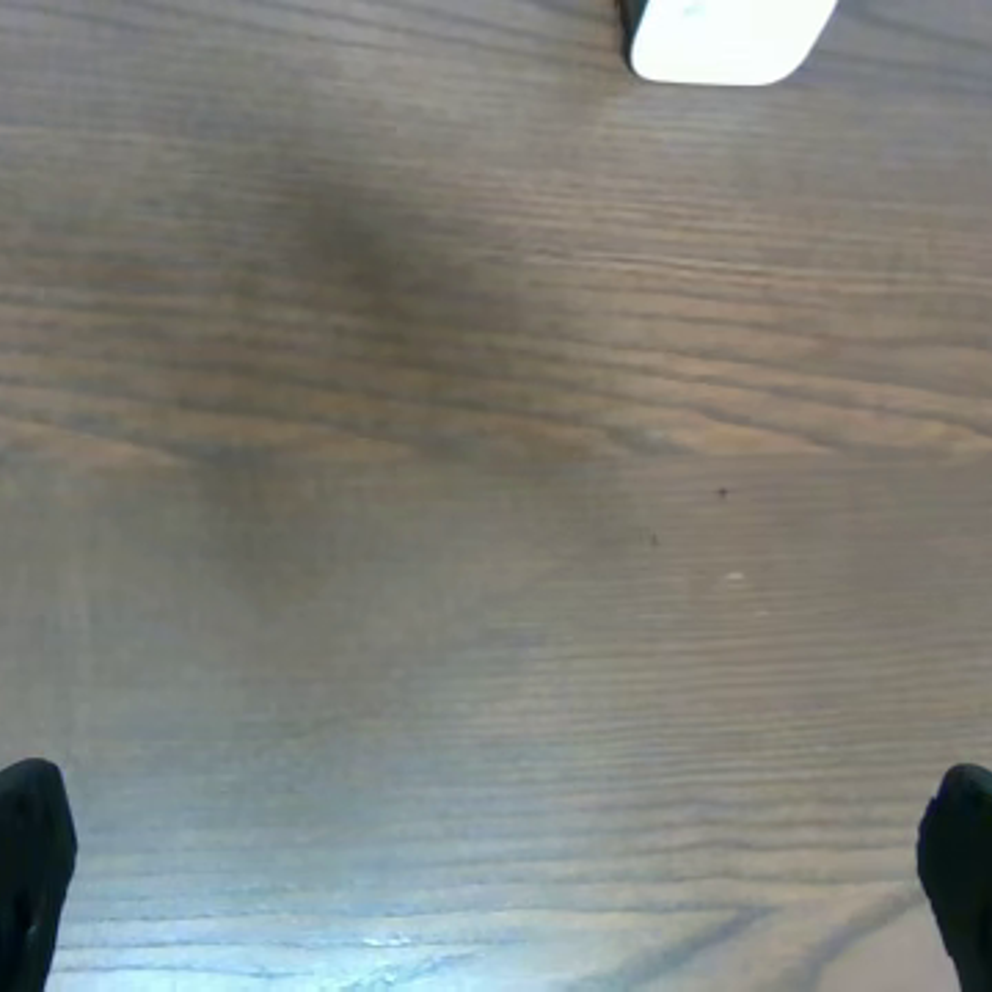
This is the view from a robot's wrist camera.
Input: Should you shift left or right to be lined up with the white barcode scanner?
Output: Right
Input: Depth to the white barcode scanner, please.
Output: 41.7 cm
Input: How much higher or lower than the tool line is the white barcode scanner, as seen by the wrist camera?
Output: 7.4 cm up
